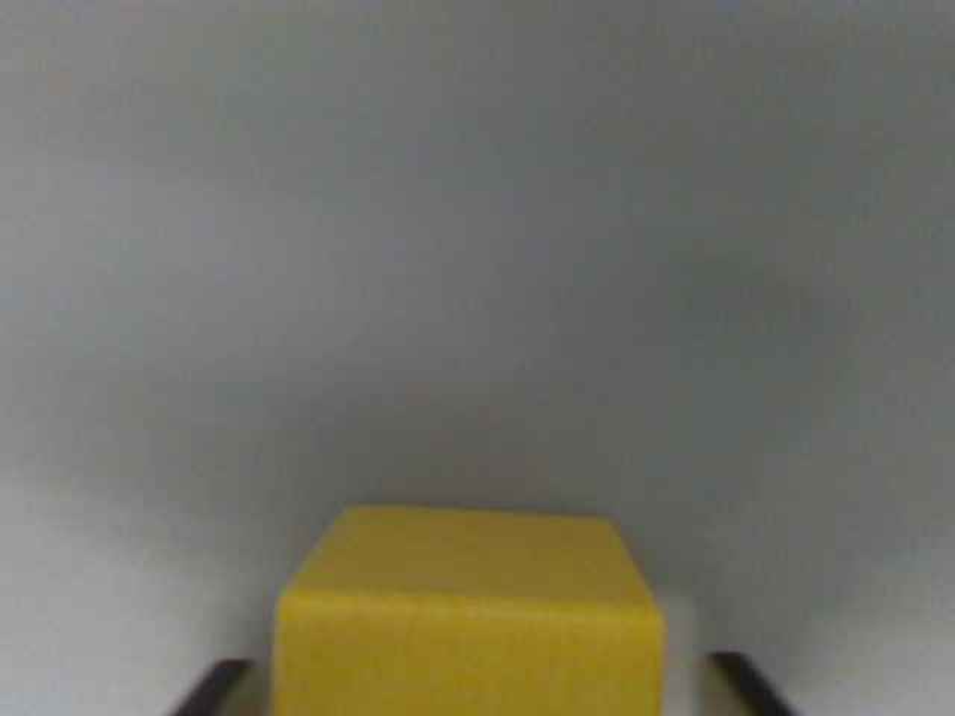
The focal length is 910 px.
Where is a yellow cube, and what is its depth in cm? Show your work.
Pixel: (420, 612)
Edges: (278, 610), (658, 610)
Apparent span = 658 − 278 = 380 px
Physical span ≈ 4.3 cm
Depth = focal length × physical span / apparent span = 910 × 4.3 / 380 = 10.3 cm
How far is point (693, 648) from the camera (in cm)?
14.7
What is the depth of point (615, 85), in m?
0.14
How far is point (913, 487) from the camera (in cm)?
14.4
